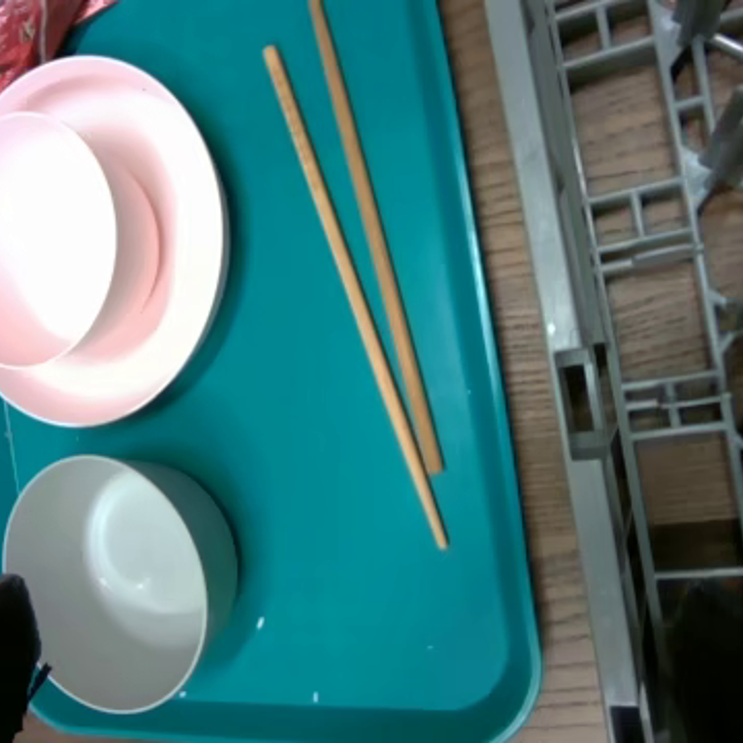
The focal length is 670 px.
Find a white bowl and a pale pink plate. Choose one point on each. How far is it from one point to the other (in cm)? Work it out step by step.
White bowl: pixel (120, 554), depth ~ 35.6 cm
Pale pink plate: pixel (93, 91), depth ~ 32.9 cm
Difference in the image plane ~ 23.6 cm
Depth difference = 35.6 - 32.9 = 2.7 cm
Distance = sqrt(difference in the image plane**2 + depth difference**2) = sqrt(23.6**2 + 2.7**2) = 23.8 cm
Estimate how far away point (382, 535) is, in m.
0.303
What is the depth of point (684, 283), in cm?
25.4
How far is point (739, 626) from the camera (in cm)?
8.0
